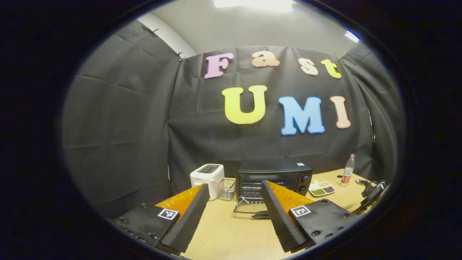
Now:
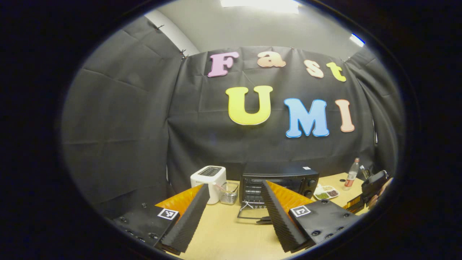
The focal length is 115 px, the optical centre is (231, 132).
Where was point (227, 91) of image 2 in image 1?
[223, 91]
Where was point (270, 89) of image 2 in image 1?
[265, 88]
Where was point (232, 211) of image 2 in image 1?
[229, 206]
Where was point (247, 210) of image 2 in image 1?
[243, 205]
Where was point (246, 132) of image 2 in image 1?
[242, 131]
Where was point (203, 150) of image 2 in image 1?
[202, 149]
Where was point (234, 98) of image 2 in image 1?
[229, 99]
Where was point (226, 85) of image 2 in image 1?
[222, 86]
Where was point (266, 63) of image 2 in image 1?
[261, 63]
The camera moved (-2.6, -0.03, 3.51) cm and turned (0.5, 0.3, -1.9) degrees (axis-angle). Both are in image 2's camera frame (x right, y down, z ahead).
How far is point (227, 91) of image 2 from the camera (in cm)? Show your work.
In image 1: (223, 91)
Lens distortion: too large to triangulate
Estimated depth ≈ 86.1 cm
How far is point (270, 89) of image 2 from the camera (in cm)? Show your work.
In image 1: (265, 88)
Lens distortion: too large to triangulate
Estimated depth ≈ 78.7 cm
